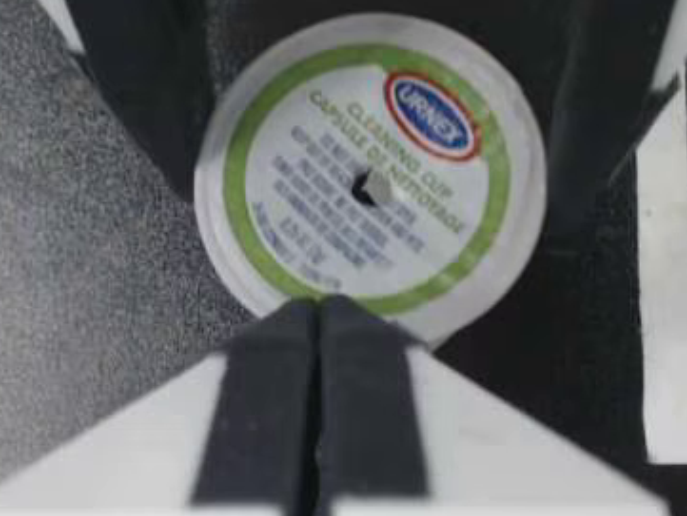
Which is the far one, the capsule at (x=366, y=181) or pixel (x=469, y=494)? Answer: the capsule at (x=366, y=181)
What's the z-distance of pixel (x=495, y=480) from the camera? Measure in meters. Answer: Maybe 0.076 m.
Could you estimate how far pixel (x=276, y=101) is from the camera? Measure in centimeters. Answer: About 17.8 cm from the camera.
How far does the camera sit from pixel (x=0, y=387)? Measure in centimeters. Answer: Around 21.0 cm.
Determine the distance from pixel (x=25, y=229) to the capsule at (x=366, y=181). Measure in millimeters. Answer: Somewhere around 77 mm.
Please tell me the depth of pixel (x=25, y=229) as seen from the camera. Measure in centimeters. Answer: Around 22.0 cm.
